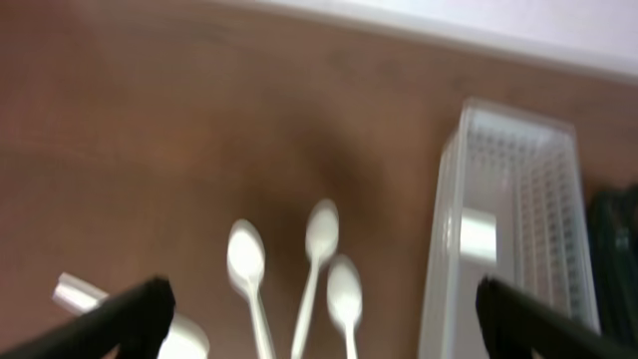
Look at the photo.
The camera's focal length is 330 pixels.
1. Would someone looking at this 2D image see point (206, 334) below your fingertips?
Yes
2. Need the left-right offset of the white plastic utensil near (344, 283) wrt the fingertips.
Right by 1.0 inches
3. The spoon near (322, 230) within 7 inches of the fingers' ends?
No
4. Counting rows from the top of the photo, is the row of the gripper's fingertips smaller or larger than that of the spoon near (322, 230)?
Larger
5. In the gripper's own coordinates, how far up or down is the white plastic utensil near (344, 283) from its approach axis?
Down by 7.2 inches
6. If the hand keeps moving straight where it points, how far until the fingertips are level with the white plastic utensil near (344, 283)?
7.7 inches
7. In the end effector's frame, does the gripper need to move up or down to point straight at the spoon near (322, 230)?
Down
